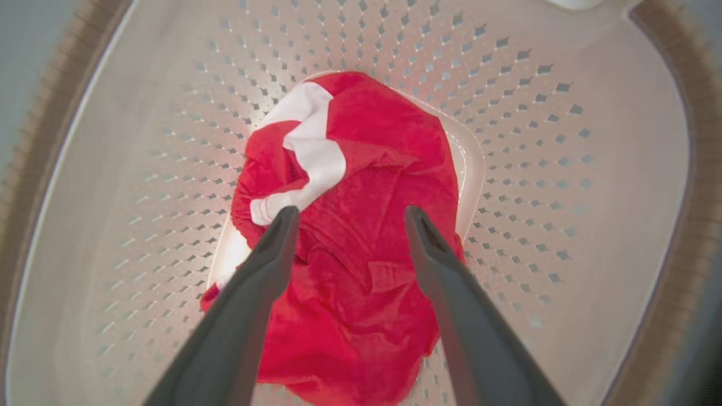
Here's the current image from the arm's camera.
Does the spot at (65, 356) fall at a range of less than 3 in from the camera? no
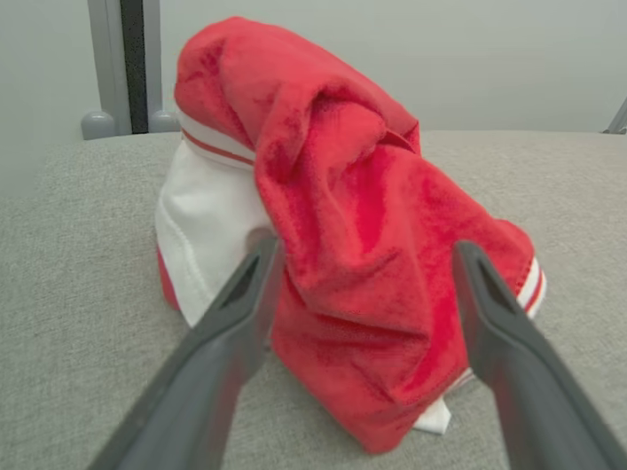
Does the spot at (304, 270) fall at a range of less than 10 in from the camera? yes
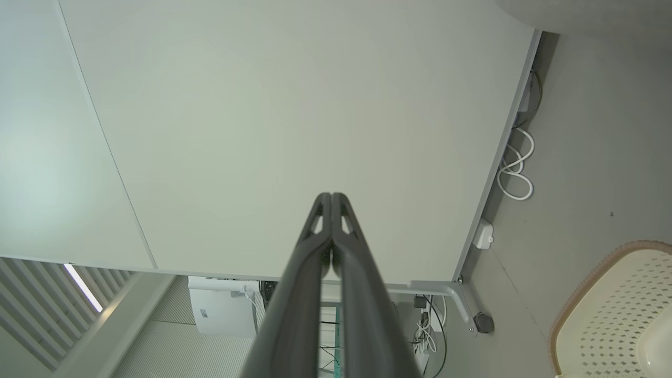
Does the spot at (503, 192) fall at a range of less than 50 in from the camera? yes
